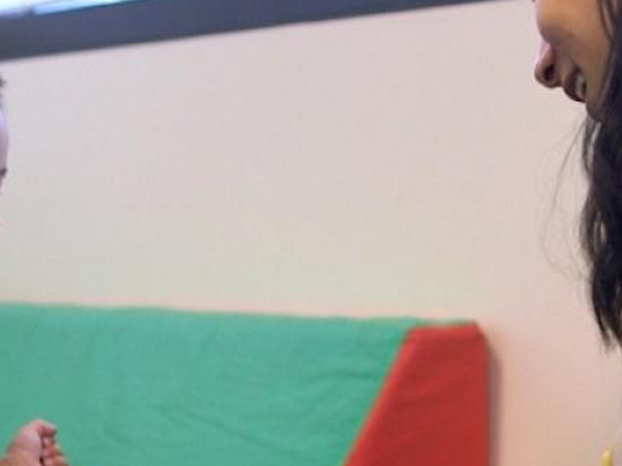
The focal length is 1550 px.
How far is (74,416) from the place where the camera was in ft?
7.77

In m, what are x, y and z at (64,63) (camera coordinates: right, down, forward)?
(-0.44, -0.30, 2.77)

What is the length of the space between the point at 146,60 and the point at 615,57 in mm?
1683

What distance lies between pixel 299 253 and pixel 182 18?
1.63ft

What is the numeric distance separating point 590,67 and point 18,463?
60 cm

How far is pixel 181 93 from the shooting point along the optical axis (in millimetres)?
2510

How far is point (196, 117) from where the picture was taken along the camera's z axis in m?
2.48

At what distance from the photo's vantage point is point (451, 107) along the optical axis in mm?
2098

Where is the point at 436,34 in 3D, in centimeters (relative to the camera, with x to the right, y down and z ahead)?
(17, -27, 212)

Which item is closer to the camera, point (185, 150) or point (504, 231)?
point (504, 231)

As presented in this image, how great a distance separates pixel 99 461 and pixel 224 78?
0.63m

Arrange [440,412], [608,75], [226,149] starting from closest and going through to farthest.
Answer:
[608,75] < [440,412] < [226,149]

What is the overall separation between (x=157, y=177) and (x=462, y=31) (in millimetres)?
666

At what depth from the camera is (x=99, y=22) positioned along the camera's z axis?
271cm

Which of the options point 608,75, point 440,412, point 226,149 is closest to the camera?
point 608,75

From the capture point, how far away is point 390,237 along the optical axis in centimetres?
216

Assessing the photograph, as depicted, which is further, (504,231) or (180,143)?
(180,143)

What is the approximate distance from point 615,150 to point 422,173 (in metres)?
1.12

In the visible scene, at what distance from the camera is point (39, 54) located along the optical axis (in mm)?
2842

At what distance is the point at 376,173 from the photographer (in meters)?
2.19

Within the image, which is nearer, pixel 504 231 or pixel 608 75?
pixel 608 75

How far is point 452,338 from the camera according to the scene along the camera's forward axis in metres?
1.99

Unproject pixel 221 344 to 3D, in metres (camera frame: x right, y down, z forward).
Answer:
(-0.13, 0.16, 2.22)
